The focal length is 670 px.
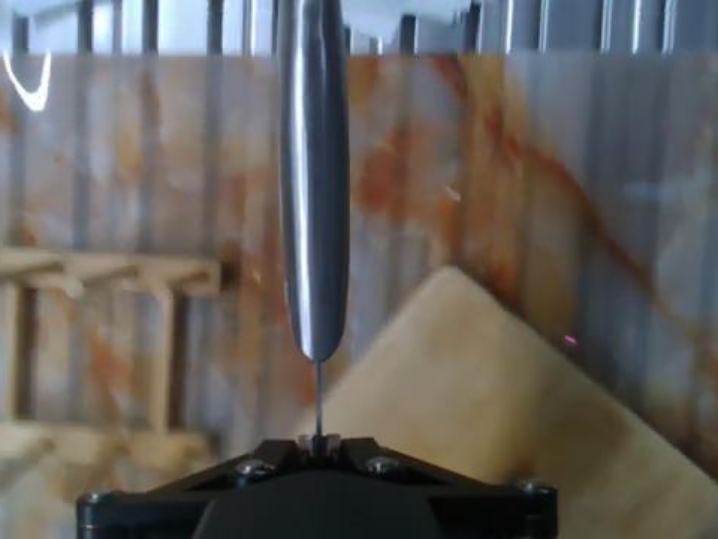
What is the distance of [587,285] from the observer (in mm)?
435

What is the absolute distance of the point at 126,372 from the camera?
1.390ft

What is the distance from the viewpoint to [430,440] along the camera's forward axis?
1.375ft

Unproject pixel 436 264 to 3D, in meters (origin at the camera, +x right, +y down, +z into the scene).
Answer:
(0.049, -0.003, 0.429)

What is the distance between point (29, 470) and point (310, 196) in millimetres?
364

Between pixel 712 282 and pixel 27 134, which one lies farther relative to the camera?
pixel 712 282

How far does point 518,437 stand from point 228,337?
7.50 inches

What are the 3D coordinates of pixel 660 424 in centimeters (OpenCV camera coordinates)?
(19.3, 9.9, 44.5)

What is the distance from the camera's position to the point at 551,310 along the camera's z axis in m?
0.43

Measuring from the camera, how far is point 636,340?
1.441 ft

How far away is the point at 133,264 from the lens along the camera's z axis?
1.361 feet

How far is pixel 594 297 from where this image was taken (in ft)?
1.43

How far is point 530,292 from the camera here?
1.422ft

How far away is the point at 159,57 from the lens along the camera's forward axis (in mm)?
410

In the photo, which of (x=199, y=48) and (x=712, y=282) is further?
(x=712, y=282)

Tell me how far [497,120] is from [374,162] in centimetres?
8.0

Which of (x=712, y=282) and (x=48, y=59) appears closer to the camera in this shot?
(x=48, y=59)

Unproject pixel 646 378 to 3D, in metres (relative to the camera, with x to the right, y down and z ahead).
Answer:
(0.183, 0.069, 0.442)

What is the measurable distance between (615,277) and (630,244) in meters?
0.02

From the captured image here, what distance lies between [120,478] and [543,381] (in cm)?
27.0

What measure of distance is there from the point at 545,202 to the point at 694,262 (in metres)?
0.10
